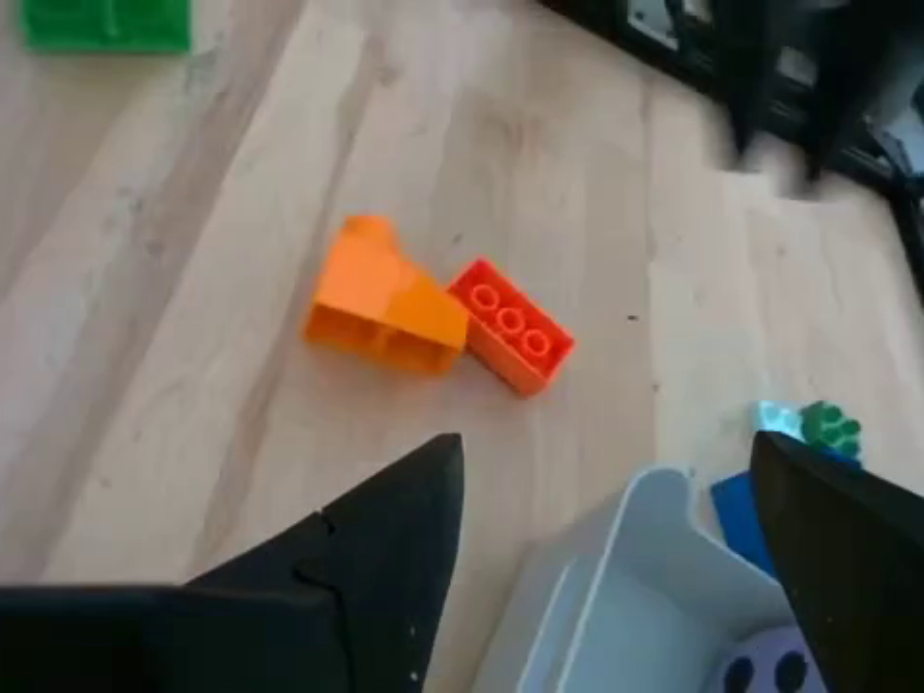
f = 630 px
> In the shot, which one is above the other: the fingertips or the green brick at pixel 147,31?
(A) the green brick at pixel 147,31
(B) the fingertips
A
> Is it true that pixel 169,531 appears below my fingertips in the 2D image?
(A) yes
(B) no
A
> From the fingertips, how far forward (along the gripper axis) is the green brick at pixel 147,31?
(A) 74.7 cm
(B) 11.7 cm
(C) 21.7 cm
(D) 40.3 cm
C
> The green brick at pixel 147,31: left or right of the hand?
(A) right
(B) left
B
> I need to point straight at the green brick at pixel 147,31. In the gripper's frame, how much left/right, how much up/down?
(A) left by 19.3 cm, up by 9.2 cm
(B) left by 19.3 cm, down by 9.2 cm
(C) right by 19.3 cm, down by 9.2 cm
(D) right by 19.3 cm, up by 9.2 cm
A
